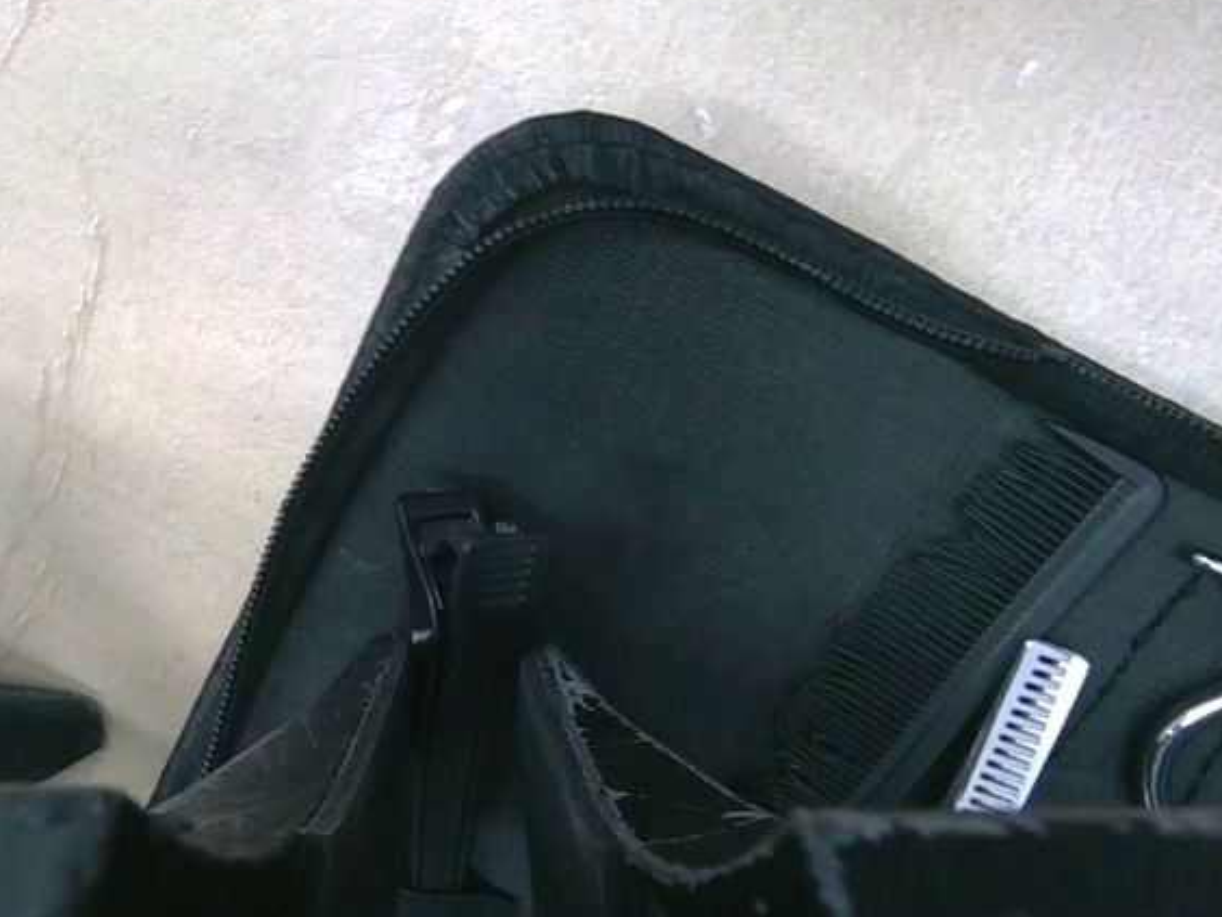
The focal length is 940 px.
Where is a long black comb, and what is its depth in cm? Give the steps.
Pixel: (1064, 499)
Opposite edges: (881, 578), (1000, 677)
Size in pixels = sqrt((1000 - 881)^2 + (677 - 578)^2) = 155 px
Real size ≈ 2.2 cm
Distance from the camera = focal length * real size / size in pixels = 940 * 2.2 / 155 = 13.3 cm
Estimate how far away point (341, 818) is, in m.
0.077
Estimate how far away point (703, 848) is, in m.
0.067
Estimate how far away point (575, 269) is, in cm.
14.1
